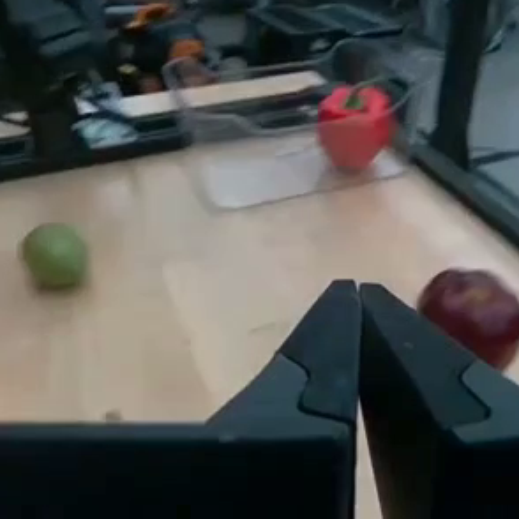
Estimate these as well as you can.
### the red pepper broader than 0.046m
yes

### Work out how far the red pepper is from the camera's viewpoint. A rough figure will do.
0.58m

